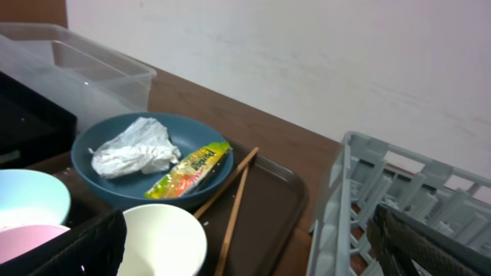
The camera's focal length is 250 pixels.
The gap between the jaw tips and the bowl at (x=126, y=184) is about 27.2 centimeters.
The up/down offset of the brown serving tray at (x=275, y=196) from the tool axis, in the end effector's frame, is 16.4 centimeters down.
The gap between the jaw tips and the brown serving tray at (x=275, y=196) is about 28.5 centimeters.
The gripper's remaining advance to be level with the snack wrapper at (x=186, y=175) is 20.8 centimeters.
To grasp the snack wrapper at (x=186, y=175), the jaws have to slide left.
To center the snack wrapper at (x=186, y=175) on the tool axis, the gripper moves 7.6 centimeters left and 11.3 centimeters down.
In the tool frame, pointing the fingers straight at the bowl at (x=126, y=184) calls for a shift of 15.1 centimeters left and 11.8 centimeters down.
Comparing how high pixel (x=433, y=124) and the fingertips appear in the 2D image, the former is higher.
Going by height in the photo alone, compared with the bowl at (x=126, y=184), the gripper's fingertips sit lower.
